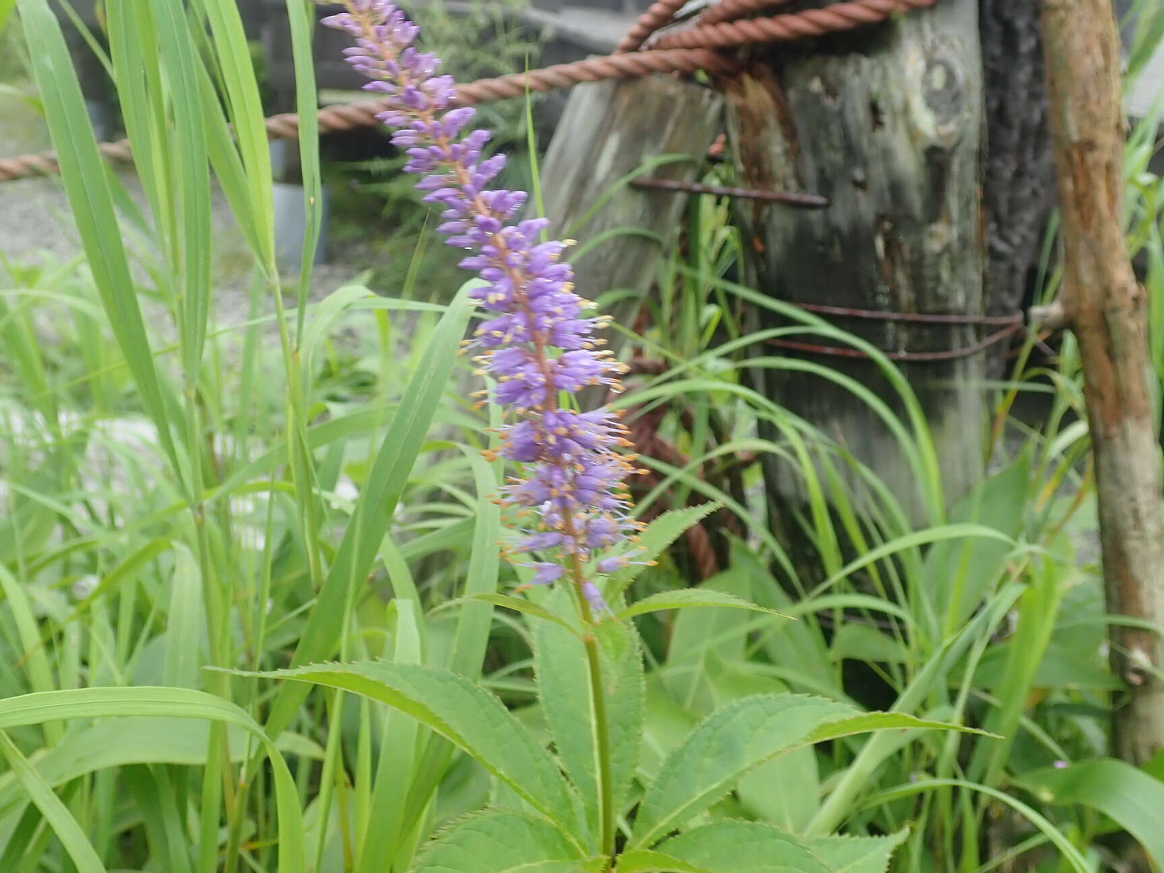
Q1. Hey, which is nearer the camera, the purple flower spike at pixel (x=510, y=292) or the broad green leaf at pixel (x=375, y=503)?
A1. In this photo, of the purple flower spike at pixel (x=510, y=292) and the broad green leaf at pixel (x=375, y=503), the one closer to the camera is the purple flower spike.

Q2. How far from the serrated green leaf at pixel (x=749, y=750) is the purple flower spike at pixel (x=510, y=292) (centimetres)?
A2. Taking depth into account, the purple flower spike at pixel (x=510, y=292) and the serrated green leaf at pixel (x=749, y=750) are 14.0 cm apart.

